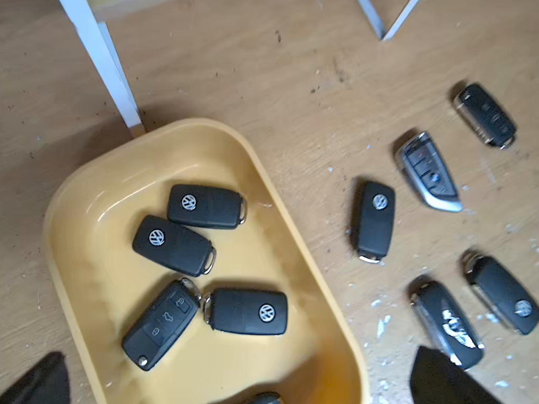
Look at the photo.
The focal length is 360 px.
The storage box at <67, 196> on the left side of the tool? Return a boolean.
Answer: true
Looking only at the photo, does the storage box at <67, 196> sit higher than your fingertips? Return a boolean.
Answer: True.
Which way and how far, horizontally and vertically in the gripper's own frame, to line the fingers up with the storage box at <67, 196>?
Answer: The sideways and vertical offset from the gripper's axis to the storage box at <67, 196> is 5.0 inches left and 2.1 inches down.
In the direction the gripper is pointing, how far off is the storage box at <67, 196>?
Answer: The approach depth from the fingertips to the storage box at <67, 196> is about 6.6 inches.
